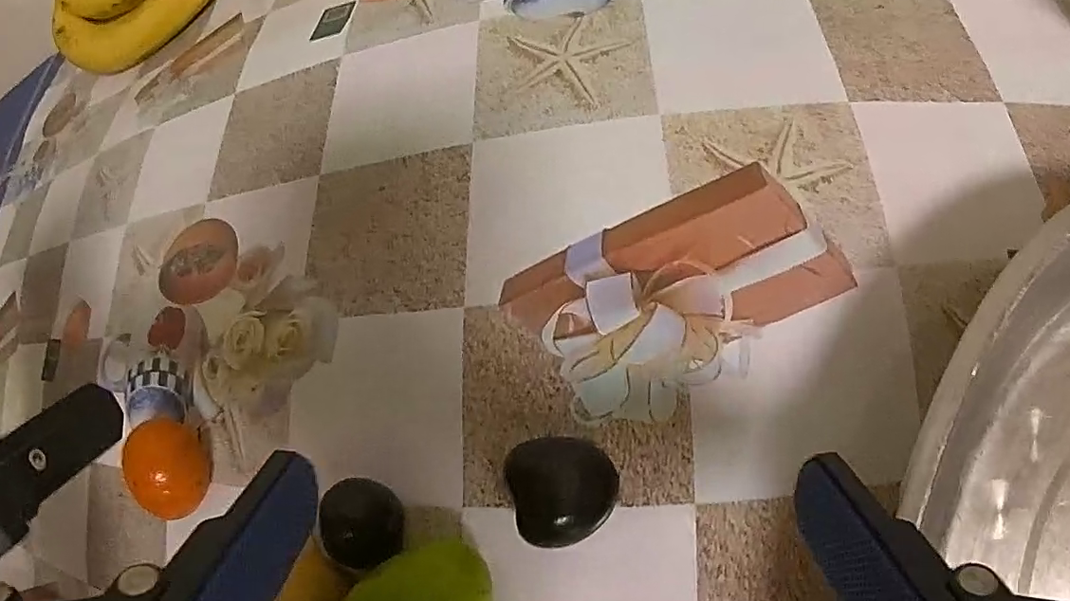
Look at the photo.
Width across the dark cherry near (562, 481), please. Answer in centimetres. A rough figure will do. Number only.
3

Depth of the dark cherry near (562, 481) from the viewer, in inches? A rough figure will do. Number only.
5

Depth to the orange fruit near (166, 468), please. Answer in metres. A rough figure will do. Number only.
0.16

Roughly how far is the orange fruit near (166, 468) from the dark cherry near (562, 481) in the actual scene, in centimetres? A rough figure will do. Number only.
14

